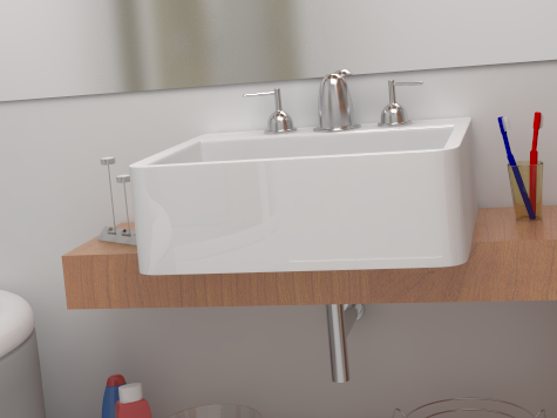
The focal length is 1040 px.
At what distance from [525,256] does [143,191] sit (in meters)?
0.77

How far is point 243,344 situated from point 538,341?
2.37 ft

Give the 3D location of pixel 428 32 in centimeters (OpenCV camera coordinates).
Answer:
(35, -41, 239)

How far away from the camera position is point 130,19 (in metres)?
2.55

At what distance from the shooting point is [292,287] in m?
2.22

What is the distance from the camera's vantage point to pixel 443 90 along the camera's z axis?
2421mm

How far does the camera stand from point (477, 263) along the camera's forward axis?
2120 mm

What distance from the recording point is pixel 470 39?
237 centimetres

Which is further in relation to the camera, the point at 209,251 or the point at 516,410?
the point at 516,410

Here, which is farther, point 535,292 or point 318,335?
point 318,335

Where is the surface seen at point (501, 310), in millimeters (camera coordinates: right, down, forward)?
(525, 237, 2493)

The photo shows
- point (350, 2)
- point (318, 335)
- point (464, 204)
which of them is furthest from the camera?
point (318, 335)

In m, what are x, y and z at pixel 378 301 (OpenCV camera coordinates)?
(0.21, 0.19, 2.18)

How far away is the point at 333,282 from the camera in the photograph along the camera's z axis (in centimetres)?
220

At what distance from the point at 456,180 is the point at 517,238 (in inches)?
10.2

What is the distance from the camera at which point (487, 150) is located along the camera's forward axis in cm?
243

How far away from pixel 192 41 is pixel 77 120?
0.37m

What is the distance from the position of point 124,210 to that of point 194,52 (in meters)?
0.45

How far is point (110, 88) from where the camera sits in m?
2.60

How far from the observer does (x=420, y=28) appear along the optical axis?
2396 millimetres

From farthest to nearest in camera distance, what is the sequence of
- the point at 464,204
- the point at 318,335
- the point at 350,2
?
1. the point at 318,335
2. the point at 350,2
3. the point at 464,204

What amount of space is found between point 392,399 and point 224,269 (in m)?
0.76

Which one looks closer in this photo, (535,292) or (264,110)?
(535,292)
